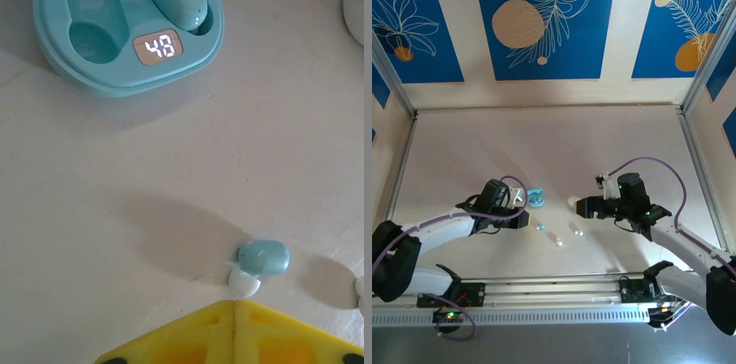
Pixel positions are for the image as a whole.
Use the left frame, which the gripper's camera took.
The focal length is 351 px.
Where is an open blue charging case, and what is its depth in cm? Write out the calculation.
Position in the image: (126, 47)
Opposite edges: (37, 36), (223, 36)
Size in pixels = 223 - 37 = 186 px
Actual size ≈ 5.7 cm
Distance = focal length × actual size / size in pixels = 351 × 5.7 / 186 = 10.8 cm
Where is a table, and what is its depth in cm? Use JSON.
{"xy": [59, 206], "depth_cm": 10.7}
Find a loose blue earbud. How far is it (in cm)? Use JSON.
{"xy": [263, 256], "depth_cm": 13.4}
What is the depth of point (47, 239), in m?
0.105
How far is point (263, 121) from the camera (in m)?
0.150
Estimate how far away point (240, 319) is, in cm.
7.8
